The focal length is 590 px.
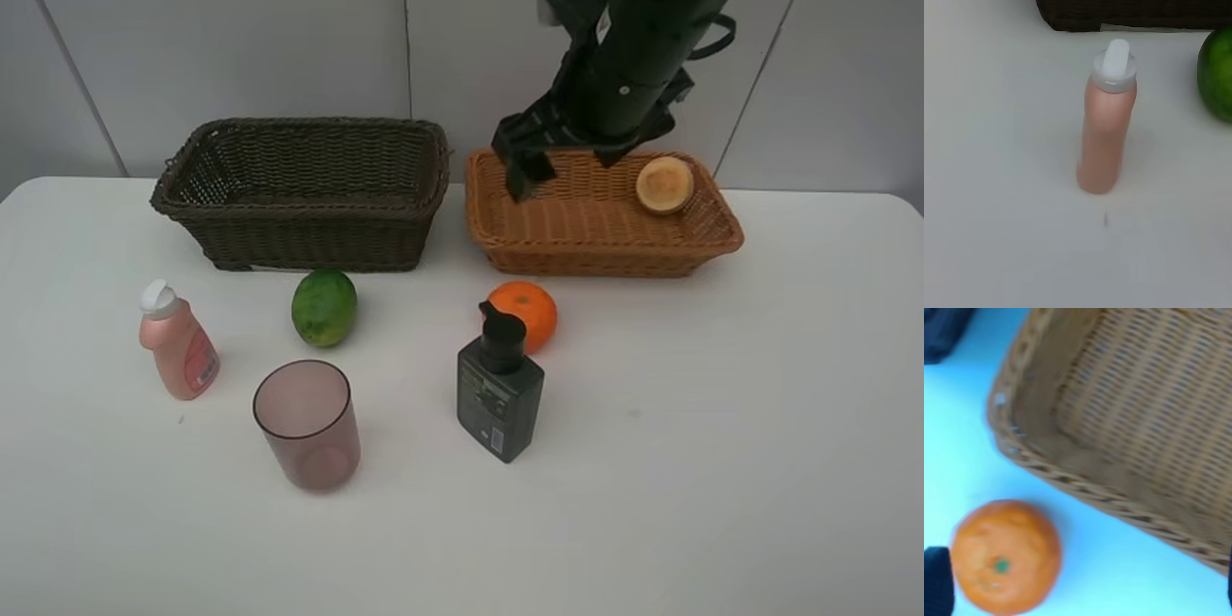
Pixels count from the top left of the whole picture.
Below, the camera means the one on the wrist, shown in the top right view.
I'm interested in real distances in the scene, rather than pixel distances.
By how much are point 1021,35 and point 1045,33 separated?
2.1cm

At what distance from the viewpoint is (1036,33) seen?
52.7 centimetres

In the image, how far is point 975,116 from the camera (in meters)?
0.468

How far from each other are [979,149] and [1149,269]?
6.14 inches

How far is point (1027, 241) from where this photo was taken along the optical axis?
0.409 m

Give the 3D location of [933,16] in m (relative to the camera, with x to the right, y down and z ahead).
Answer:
(-0.130, -0.123, 0.529)

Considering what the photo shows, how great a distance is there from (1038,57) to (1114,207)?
159 mm

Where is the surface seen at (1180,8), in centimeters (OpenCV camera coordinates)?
(8.9, -12.7, 51.4)

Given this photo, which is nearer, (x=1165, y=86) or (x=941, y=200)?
(x=941, y=200)

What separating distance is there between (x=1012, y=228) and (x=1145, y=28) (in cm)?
23.7

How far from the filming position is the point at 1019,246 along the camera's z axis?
1.331ft

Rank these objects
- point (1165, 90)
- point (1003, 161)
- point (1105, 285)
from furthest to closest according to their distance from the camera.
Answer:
1. point (1165, 90)
2. point (1003, 161)
3. point (1105, 285)

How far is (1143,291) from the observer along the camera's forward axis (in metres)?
0.394

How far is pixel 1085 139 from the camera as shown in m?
0.396

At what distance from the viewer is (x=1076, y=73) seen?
1.651 feet

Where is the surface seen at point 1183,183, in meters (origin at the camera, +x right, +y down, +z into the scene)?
(0.080, 0.022, 0.446)

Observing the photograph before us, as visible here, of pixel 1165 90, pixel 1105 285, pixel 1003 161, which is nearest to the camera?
pixel 1105 285

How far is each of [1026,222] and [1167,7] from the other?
0.230 metres

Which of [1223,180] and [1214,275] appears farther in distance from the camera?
[1223,180]

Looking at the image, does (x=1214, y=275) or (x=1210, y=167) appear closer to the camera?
(x=1214, y=275)

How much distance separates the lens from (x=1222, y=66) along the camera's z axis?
1.471 ft

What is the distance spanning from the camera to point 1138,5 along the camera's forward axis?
0.508 metres

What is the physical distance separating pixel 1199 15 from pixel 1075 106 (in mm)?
144
